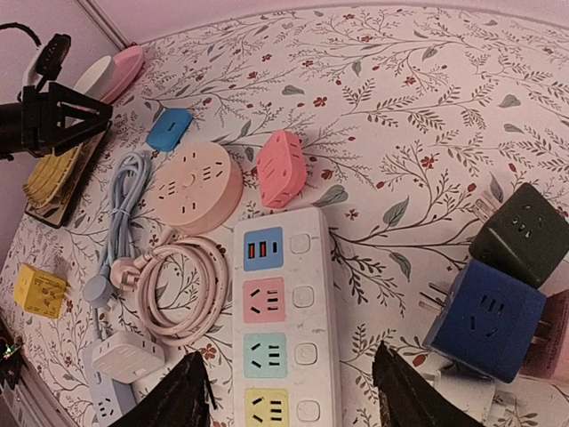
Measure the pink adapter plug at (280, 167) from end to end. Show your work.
Real size ≈ 6.9 cm
Edges: (276, 131), (286, 204)
Apparent size = √((286 - 276)² + (204 - 131)²) = 74 px
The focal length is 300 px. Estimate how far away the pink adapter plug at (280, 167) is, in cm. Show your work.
Distance = focal length × real size / apparent size = 300 × 6.9 / 74 = 28.0 cm
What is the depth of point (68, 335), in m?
0.313
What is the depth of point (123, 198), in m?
0.372
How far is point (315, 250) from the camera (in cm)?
22.5
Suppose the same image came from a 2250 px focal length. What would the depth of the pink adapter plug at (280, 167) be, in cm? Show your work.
Distance = focal length × real size / apparent size = 2250 × 6.9 / 74 = 209.8 cm
